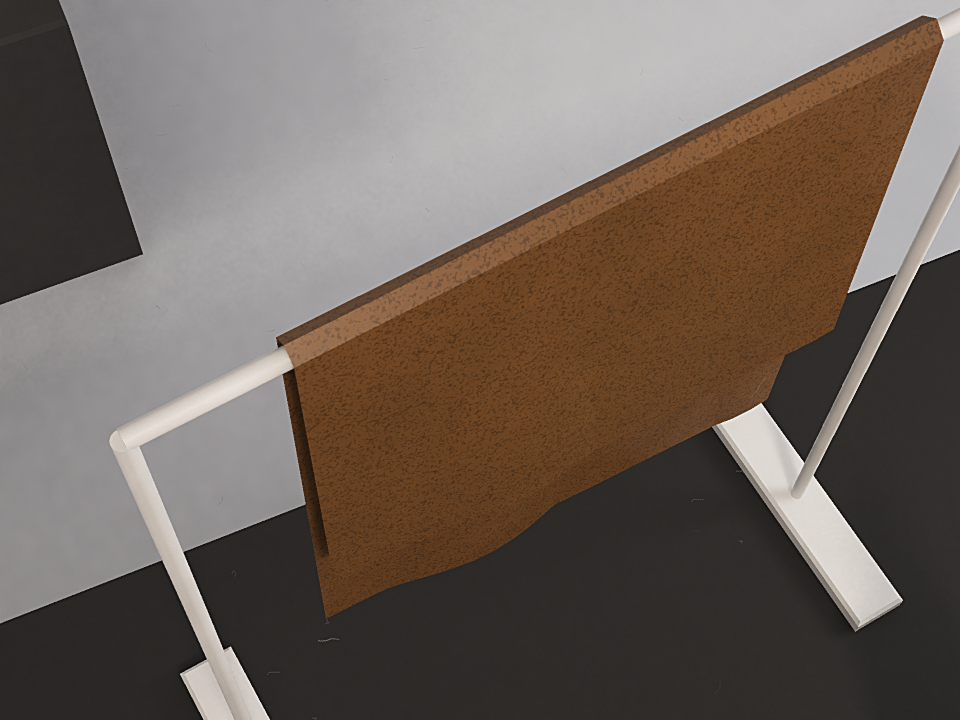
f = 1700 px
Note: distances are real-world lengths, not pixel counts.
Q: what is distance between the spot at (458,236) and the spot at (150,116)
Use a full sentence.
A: The spot at (458,236) and the spot at (150,116) are 0.36 metres apart.
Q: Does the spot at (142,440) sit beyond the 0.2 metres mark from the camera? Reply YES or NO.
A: YES
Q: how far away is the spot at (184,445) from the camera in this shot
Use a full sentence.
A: Measured from the camera, the spot at (184,445) is 1.63 metres away.
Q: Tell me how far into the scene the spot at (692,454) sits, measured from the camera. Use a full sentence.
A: The camera sees the spot at (692,454) at a depth of 0.97 metres.
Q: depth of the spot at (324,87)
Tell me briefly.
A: The scene depth at the spot at (324,87) is 1.81 metres.
